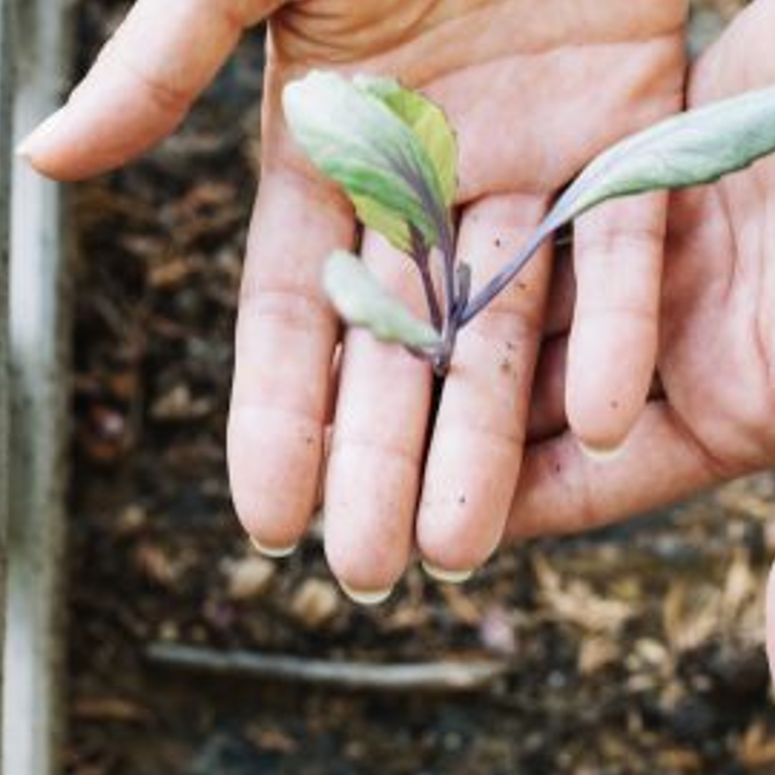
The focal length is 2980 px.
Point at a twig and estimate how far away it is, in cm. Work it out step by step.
Location: (331, 670)
Opposite edges: (144, 653), (500, 675)
Size in pixels = sqrt((500 - 144)^2 + (675 - 653)^2) = 357 px
Physical size: about 9.5 cm
Depth = focal length * physical size / size in pixels = 2980 * 9.5 / 357 = 79.3 cm
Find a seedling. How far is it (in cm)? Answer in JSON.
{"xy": [423, 188], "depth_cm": 64.6}
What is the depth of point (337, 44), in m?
0.707
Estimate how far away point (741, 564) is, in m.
0.825
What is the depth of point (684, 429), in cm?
69.1
